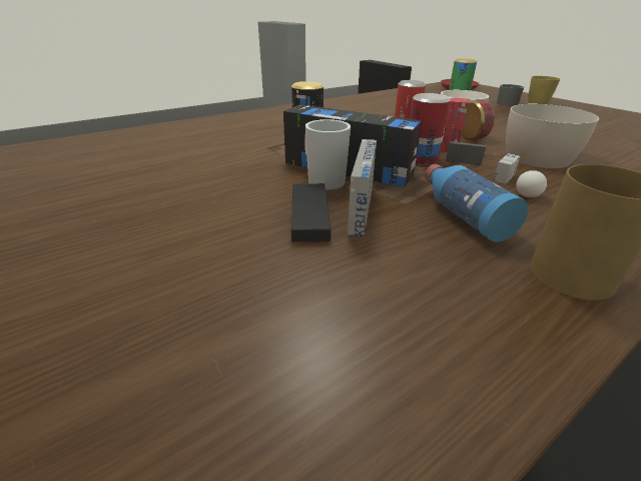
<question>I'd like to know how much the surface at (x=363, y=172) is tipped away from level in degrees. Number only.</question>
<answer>2</answer>
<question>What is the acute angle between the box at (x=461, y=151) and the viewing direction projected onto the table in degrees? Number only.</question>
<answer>72</answer>
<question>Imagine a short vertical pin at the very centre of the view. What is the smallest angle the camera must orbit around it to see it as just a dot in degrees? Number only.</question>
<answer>57</answer>
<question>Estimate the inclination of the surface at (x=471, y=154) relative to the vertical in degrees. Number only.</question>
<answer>0</answer>
